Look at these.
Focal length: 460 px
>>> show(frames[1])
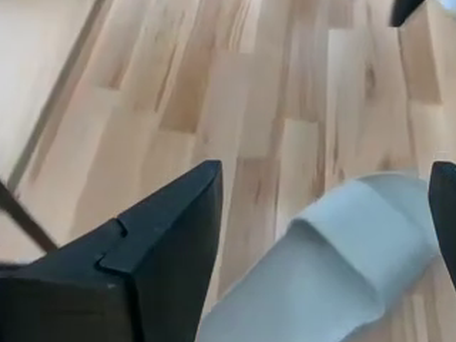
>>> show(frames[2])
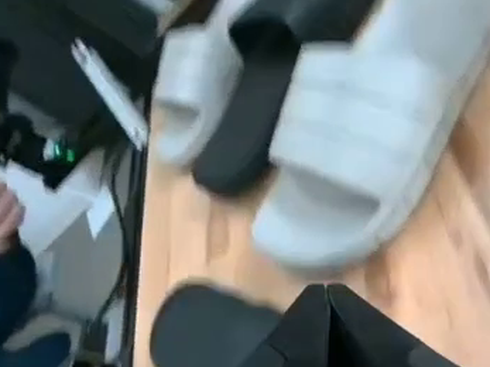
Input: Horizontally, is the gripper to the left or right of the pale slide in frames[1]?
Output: Left.
